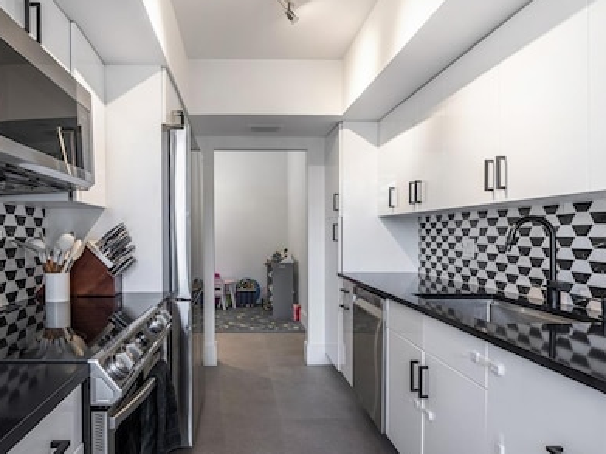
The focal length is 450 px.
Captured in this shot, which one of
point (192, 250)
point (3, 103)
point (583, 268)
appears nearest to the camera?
point (3, 103)

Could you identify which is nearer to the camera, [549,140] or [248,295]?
[549,140]

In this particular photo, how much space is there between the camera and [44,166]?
140 centimetres

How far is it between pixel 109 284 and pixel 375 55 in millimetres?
1936

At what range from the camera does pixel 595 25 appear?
142cm

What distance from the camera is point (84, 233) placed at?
239 centimetres

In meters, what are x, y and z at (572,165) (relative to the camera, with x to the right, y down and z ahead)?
(0.90, -0.21, 1.52)

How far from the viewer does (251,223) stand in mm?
7549

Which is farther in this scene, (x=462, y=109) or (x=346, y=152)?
(x=346, y=152)

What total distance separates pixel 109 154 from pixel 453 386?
6.56 feet

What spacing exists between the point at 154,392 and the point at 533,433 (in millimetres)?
1207

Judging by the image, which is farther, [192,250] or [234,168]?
[234,168]

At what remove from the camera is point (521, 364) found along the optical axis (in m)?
1.28

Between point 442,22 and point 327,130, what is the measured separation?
86.9 inches

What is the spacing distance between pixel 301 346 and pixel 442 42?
11.5ft

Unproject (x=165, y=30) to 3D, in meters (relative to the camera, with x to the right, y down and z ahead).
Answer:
(-0.71, -1.01, 2.34)

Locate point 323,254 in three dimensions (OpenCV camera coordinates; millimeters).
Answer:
(190, 269, 4328)

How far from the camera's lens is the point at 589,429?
40.5 inches

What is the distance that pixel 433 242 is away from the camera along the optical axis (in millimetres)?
3353

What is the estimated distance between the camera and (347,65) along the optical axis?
133 inches

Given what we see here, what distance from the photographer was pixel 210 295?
14.1ft

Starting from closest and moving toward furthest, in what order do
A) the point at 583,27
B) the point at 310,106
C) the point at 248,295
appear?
the point at 583,27
the point at 310,106
the point at 248,295

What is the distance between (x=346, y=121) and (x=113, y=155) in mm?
1946
